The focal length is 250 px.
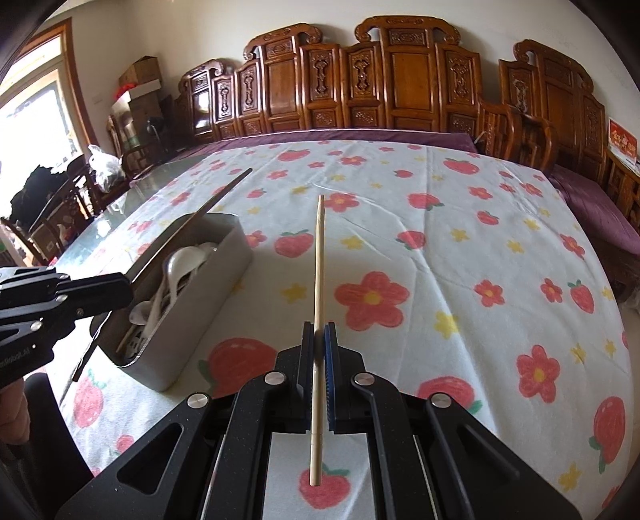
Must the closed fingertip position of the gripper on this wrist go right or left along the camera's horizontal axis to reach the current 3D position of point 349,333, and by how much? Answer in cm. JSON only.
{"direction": "right", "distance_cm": 2.5}

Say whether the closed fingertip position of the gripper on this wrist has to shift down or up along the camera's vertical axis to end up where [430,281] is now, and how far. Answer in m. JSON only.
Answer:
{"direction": "up", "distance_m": 0.025}

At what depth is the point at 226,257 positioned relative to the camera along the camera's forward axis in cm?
24.1

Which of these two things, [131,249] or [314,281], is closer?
[314,281]

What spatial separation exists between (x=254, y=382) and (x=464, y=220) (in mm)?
323

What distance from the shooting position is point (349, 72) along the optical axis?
93.7 centimetres

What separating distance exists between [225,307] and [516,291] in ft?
1.01

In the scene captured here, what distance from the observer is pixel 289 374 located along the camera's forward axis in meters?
0.09

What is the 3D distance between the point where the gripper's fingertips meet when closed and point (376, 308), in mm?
102

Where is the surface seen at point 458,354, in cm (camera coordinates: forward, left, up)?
(17.0, -11.4, -6.9)

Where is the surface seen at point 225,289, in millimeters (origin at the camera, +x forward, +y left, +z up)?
(248, 99, -20)

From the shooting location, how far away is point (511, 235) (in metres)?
0.25

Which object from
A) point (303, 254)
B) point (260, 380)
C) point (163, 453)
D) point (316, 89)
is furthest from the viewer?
point (316, 89)

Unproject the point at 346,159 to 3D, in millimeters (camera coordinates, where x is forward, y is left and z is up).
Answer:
(476, -57, 230)

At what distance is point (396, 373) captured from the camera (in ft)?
0.56

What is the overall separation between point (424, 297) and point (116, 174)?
2.10 metres

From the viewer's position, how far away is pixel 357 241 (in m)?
0.29

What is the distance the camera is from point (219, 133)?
1423 millimetres

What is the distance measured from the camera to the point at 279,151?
593 millimetres

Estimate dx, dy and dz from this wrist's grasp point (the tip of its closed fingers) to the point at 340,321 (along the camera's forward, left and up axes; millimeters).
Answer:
(85, -18, -8)

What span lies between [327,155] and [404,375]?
0.48 meters

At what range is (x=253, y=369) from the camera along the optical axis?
192 millimetres

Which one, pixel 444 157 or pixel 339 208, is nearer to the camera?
pixel 339 208

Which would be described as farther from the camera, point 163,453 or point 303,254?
point 303,254

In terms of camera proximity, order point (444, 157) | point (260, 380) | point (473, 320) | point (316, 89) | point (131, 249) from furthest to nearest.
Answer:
point (316, 89)
point (444, 157)
point (131, 249)
point (473, 320)
point (260, 380)

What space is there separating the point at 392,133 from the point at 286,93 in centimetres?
66.6

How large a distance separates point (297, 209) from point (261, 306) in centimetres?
17.3
